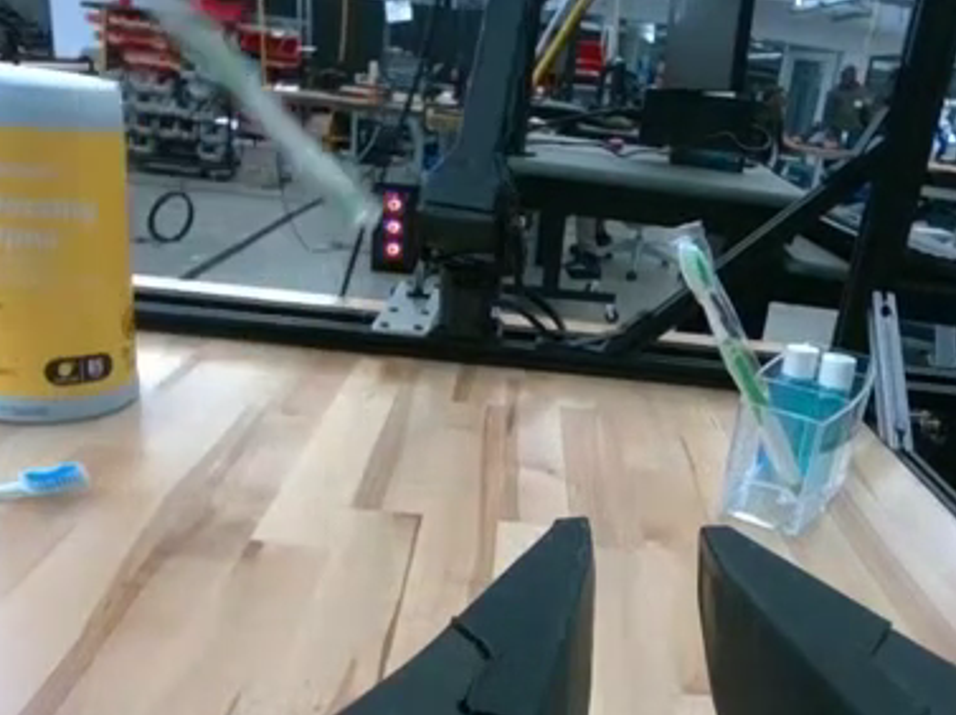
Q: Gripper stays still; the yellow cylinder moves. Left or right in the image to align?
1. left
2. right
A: 2
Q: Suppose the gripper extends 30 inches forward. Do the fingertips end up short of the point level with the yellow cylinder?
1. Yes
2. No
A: 2
